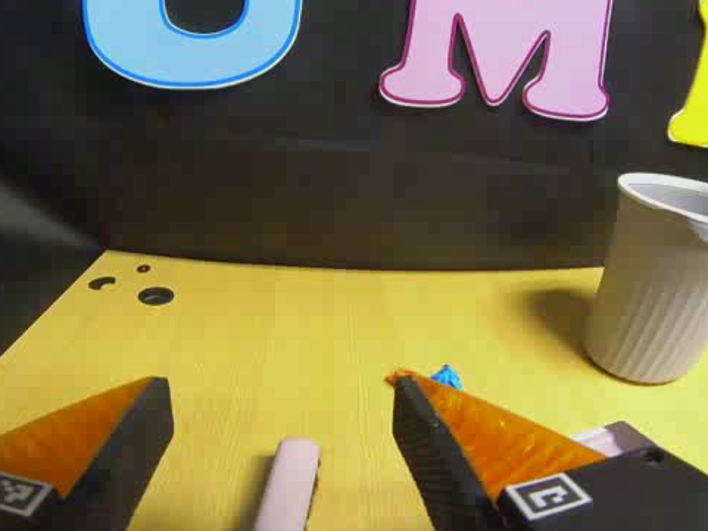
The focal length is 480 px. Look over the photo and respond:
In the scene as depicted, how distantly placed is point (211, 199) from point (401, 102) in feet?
1.022

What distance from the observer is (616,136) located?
2.090ft

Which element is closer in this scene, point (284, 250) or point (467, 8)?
point (467, 8)

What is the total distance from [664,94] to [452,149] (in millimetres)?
373

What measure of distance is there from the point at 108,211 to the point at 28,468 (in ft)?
2.129

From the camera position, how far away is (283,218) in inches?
26.87

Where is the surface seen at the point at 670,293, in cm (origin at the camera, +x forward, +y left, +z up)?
(42.7, -34.1, -5.4)

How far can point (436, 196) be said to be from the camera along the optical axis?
684mm

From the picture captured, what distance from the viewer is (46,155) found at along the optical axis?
56.9cm

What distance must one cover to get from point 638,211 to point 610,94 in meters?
0.273

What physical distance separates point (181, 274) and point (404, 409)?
61.9cm

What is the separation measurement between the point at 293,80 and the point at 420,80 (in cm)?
16.6

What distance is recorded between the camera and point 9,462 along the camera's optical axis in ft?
0.286

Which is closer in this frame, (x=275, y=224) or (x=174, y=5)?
(x=174, y=5)

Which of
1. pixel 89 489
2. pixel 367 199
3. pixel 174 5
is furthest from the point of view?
pixel 367 199

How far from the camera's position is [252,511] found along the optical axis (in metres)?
0.348

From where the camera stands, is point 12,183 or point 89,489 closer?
point 89,489

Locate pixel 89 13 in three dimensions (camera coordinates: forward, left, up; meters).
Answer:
(0.446, 0.334, 0.352)

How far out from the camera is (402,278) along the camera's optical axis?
0.771 m

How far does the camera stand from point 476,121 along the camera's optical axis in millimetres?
614

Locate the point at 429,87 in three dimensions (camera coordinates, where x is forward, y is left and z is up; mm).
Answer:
(567, -104, 257)

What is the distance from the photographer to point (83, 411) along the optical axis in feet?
0.398

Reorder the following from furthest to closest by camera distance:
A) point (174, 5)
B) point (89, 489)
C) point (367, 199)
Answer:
point (367, 199), point (174, 5), point (89, 489)
